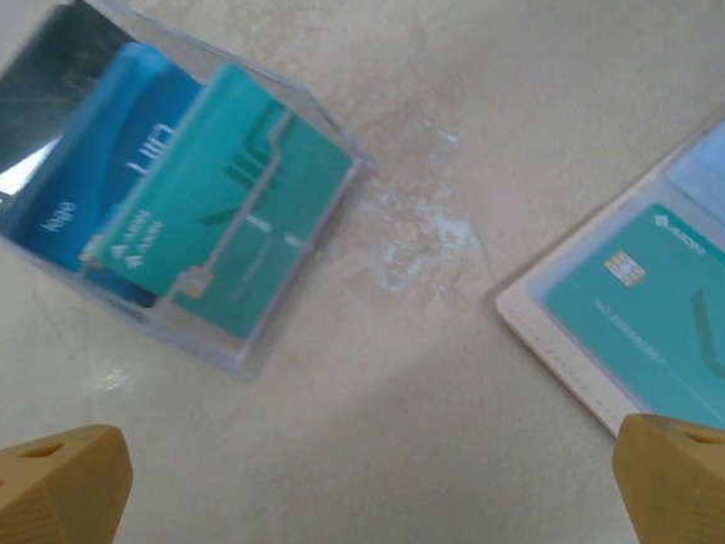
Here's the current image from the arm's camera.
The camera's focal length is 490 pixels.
What forward distance along the tool axis separates the fingertips from the teal card?
Answer:
That'd be 6.4 centimetres.
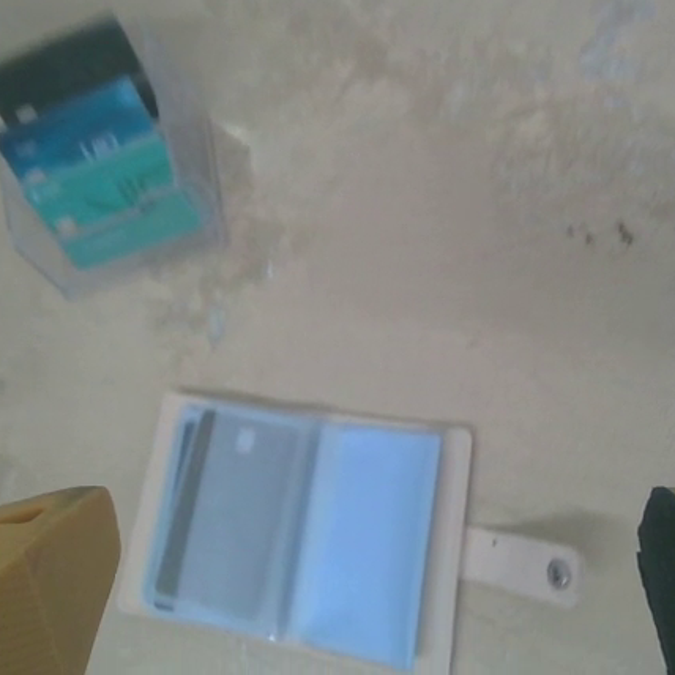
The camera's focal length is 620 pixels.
What forward distance along the tool axis separates the fingertips from the card holder at (302, 525)?
Answer:
That'd be 13.8 centimetres.
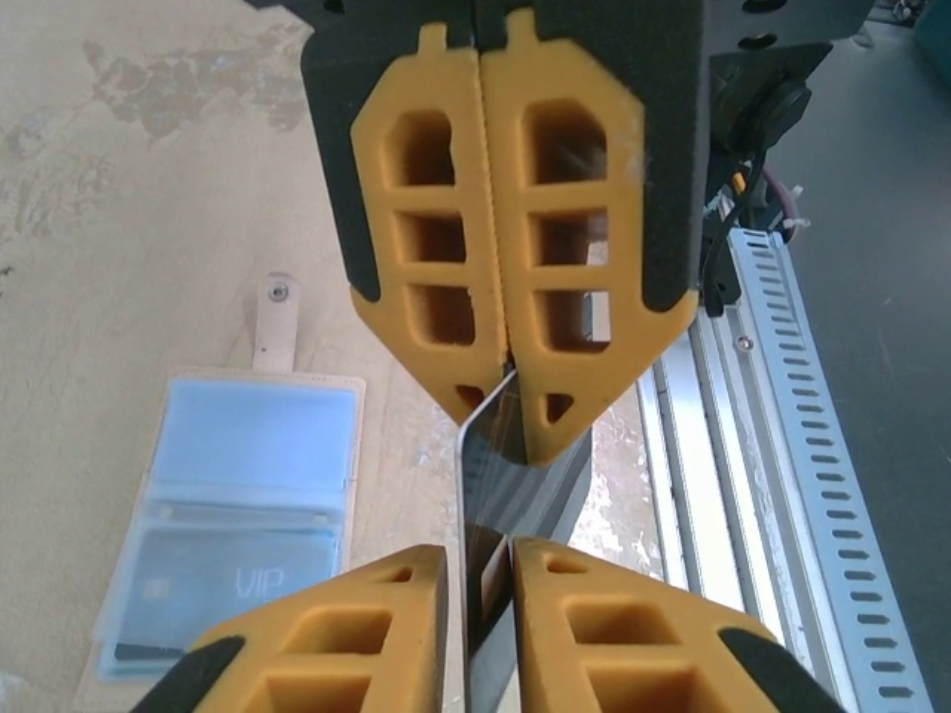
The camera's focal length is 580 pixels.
What forward distance along the tool axis separates the fingertips from the card holder at (260, 438)?
Answer:
That'd be 18.0 centimetres.
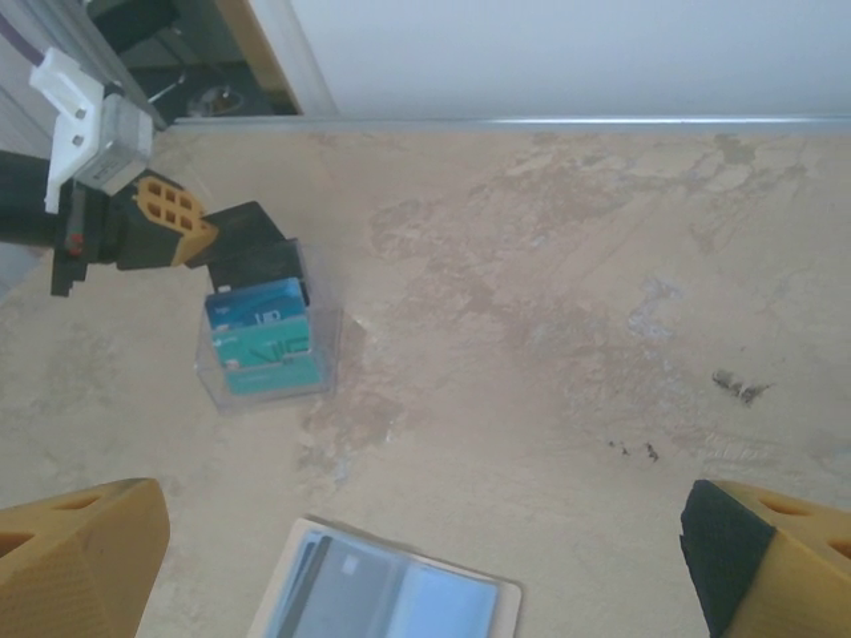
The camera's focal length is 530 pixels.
What forward distance along the tool axis separates the fingertips from the card holder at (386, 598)?
Answer:
That'd be 14.0 centimetres.
